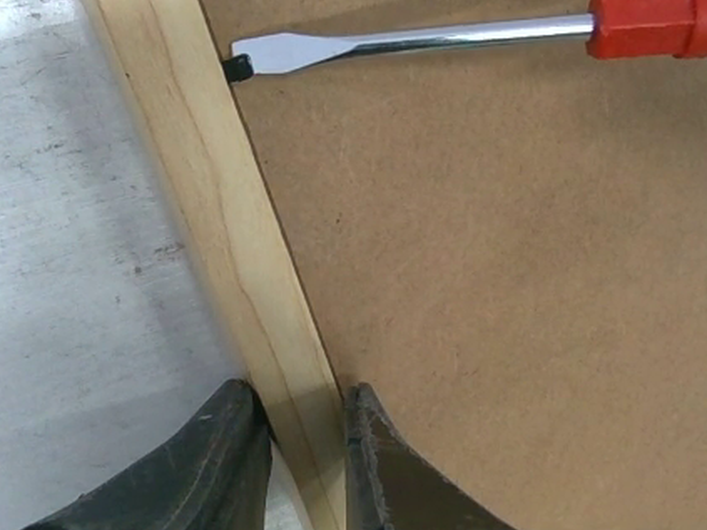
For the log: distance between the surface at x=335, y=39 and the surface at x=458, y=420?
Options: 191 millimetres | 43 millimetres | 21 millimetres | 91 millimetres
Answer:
91 millimetres
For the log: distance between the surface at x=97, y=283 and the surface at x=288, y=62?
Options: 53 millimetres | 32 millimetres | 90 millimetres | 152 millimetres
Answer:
53 millimetres
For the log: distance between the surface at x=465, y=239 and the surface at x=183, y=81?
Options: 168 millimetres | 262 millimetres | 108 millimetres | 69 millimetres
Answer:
69 millimetres
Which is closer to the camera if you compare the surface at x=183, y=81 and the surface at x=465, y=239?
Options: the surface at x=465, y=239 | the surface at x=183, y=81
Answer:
the surface at x=183, y=81
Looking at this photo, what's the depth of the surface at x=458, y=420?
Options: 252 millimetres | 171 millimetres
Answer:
171 millimetres
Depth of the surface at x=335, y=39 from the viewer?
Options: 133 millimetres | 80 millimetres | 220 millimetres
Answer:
133 millimetres
